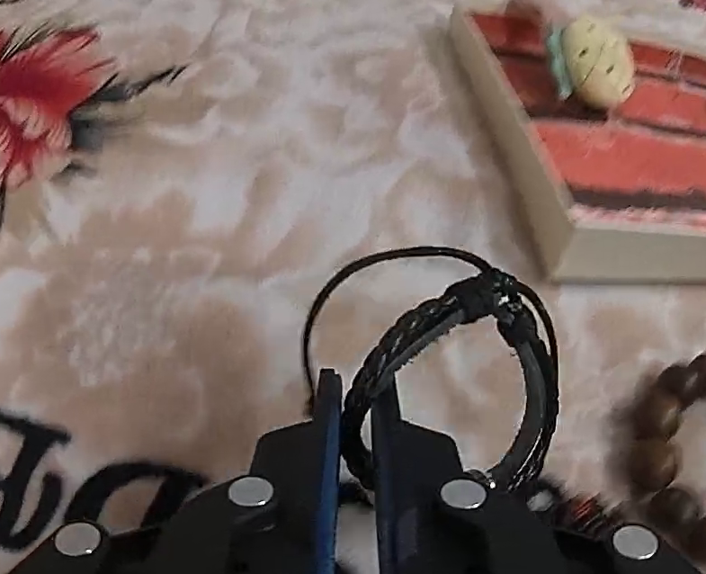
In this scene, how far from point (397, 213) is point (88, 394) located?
0.152 metres

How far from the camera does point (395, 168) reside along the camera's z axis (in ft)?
0.883

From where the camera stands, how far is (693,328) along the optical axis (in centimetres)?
22.4

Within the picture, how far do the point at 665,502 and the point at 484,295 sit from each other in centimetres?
11.4

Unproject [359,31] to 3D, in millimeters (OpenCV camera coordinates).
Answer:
(4, -181, 365)

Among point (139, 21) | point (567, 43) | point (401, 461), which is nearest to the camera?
point (401, 461)

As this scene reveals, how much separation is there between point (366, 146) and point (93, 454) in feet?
0.642

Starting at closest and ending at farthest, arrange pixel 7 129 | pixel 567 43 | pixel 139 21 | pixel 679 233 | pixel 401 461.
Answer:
pixel 401 461
pixel 679 233
pixel 7 129
pixel 567 43
pixel 139 21

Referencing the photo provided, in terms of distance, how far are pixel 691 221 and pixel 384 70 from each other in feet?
0.673

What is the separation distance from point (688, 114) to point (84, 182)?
0.403m

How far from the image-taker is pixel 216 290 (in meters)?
0.214

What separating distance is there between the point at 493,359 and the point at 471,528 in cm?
14.1

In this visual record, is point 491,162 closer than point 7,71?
Yes

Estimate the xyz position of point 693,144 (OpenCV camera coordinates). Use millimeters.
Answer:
(234, -94, 320)

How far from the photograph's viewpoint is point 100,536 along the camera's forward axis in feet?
0.208

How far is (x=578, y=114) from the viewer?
32.0 centimetres

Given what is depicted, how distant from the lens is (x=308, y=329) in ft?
0.678

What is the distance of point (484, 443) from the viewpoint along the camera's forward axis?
184 millimetres

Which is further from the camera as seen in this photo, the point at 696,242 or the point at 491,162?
the point at 491,162

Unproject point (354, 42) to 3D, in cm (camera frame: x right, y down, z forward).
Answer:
(0.1, -16.6, 35.4)

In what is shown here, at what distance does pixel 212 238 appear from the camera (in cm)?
23.0

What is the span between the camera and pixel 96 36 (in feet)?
1.122

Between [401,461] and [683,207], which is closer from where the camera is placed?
[401,461]
